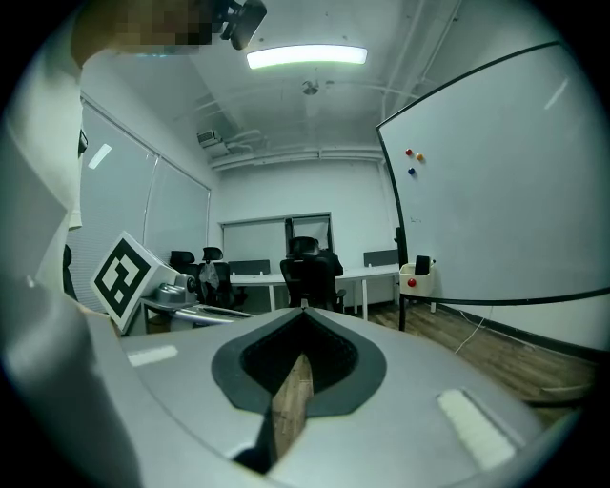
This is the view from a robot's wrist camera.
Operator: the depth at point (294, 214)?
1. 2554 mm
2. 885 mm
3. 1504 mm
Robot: 1
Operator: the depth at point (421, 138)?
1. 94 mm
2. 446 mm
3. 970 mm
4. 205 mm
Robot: 2
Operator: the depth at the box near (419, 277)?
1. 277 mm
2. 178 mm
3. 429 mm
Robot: 3
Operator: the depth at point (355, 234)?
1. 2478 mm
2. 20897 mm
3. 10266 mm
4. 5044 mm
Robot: 1
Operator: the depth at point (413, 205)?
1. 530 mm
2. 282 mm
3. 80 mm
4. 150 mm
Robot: 1
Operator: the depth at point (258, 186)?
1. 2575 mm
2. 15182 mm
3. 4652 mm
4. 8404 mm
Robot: 1
